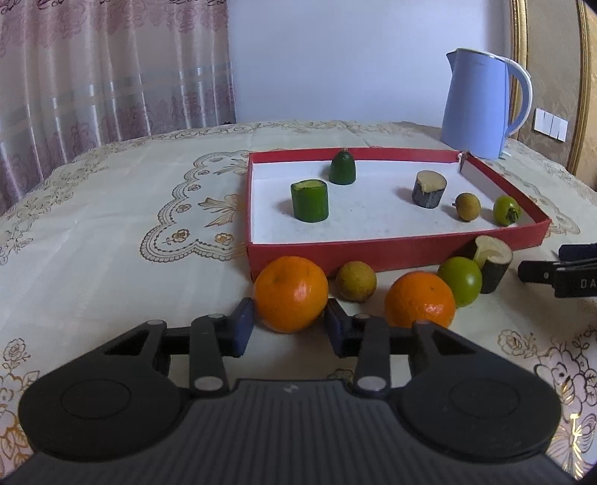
the point at column 86, row 119 depth value: 0.614 metres
measured depth of the cream embroidered cloth @ column 112, row 224: 0.262 metres
the blue kettle @ column 481, row 108 camera depth: 0.417 metres
the green fruit @ column 460, row 280 distance from viewpoint: 0.154 metres
dist the red tray @ column 391, row 247 to the yellow-brown fruit @ column 356, row 280: 0.042 metres
